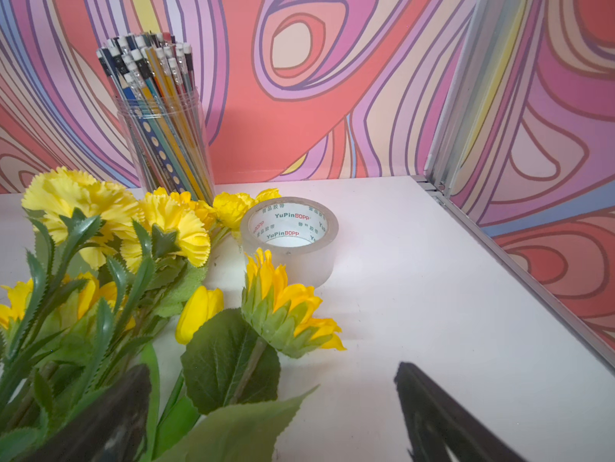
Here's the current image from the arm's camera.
What distance separates the surface at [375, 148] from the camera? Report lengths in meters. Answer in a sentence.
Answer:
It's roughly 0.458m from the lens.
What distance separates the surface at [440, 235] from the camera? Report lengths in meters. Answer in a sentence.
Answer:
It's roughly 0.336m from the lens.
What distance separates the surface at [378, 227] from the camera? Report lengths in meters. Answer in a sentence.
Answer:
It's roughly 0.341m from the lens.
What distance separates the surface at [62, 290] from the camera? Report lengths in meters. Answer in a sentence.
Answer:
It's roughly 0.145m from the lens.
What distance separates the surface at [253, 21] from the camera? Report lengths in meters. Answer in a sentence.
Answer:
It's roughly 0.349m from the lens.
What distance separates the surface at [286, 432] from the camera? Report lengths in meters. Answer in a sentence.
Answer:
It's roughly 0.162m from the lens.
camera to the surface at [546, 419] distance pls
Report lengths in meters. Tell me briefly.
Answer:
Around 0.186m.
